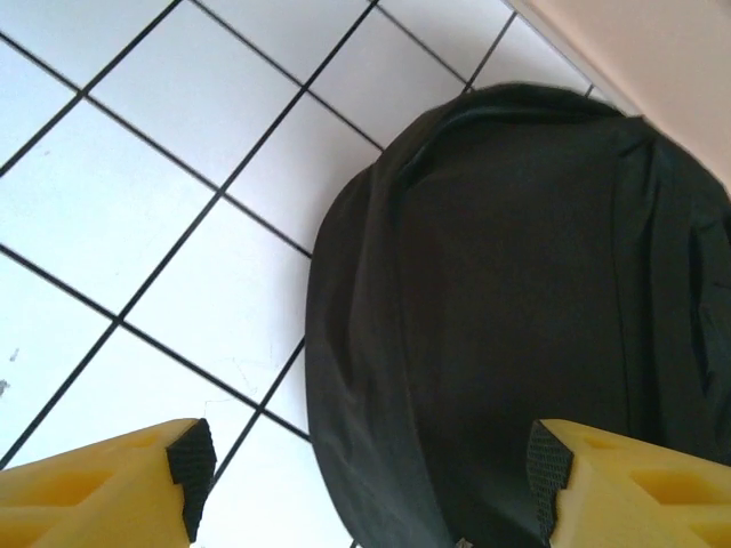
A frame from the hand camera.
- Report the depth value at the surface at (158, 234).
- 28 cm
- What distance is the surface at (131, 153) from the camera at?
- 28 cm
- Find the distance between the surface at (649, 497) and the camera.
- 6 cm
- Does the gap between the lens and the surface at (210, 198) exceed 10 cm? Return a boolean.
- true
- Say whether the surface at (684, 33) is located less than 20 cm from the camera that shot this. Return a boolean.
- false
